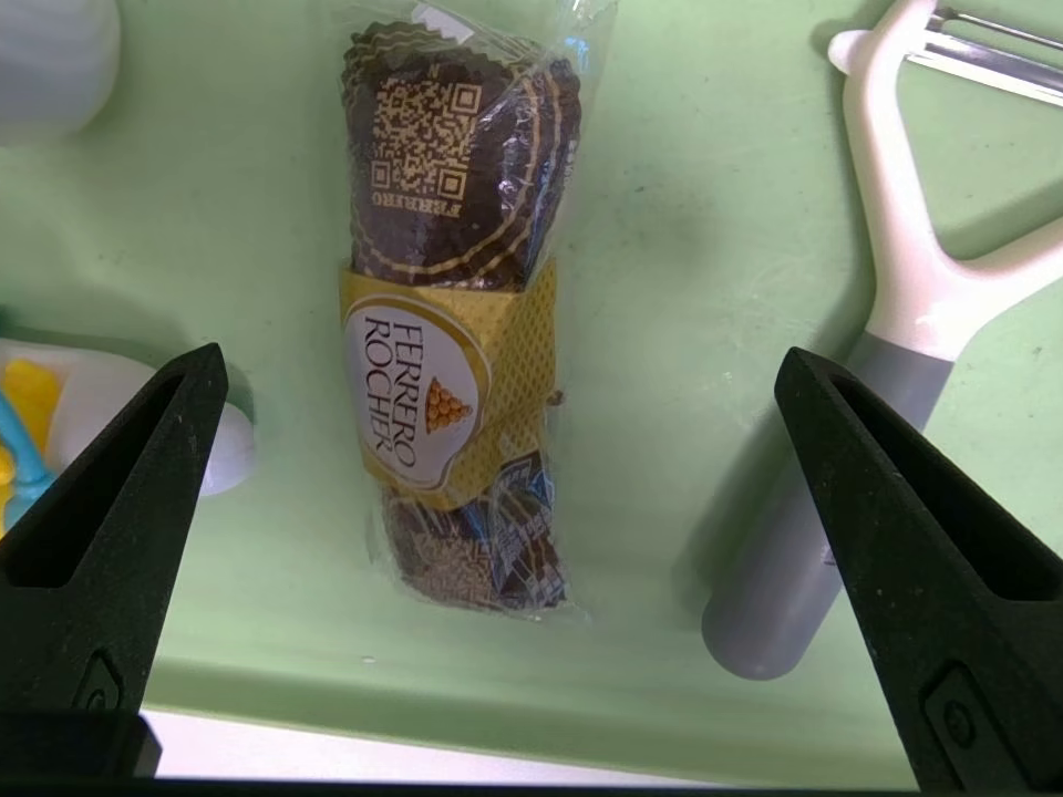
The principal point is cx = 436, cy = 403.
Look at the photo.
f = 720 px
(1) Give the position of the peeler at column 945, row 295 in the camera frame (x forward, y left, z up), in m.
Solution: (0.135, -0.096, 0.020)
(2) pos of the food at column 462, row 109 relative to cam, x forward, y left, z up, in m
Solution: (0.110, -0.004, 0.045)
